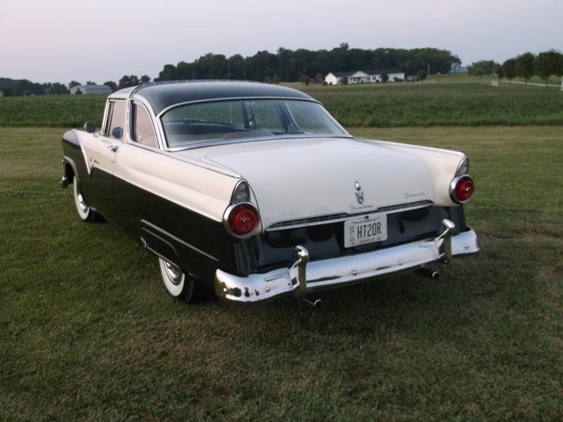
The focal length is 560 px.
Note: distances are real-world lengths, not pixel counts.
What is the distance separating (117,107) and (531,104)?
87.2 ft

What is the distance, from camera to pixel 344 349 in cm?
313

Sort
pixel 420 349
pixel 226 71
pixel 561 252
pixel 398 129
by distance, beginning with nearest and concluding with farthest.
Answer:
pixel 420 349
pixel 561 252
pixel 226 71
pixel 398 129

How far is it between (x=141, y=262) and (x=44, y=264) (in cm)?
81

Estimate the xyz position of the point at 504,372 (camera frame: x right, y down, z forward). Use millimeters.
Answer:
(1141, 824, 2838)

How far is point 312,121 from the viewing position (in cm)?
443

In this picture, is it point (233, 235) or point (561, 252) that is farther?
point (561, 252)

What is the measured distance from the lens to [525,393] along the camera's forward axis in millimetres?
2646

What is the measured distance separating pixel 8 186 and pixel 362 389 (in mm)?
6927

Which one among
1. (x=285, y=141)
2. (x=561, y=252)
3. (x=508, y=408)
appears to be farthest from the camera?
(x=561, y=252)

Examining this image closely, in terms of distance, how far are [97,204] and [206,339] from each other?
2.32 metres

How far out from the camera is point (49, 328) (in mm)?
3438

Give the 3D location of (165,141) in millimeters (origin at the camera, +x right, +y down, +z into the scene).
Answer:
(-805, -487, 3863)

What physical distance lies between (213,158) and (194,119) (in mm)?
804

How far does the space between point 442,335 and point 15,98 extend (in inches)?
2750

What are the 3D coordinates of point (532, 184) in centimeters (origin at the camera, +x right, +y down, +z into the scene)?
(336, -35, 743)

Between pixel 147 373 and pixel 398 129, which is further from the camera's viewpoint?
pixel 398 129

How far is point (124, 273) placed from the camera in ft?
14.5

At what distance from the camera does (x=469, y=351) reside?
10.0 ft

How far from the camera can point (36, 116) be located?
23.5 metres

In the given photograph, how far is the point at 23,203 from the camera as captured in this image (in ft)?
22.7

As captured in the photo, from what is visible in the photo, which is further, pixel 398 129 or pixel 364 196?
pixel 398 129

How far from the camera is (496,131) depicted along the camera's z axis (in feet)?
49.0
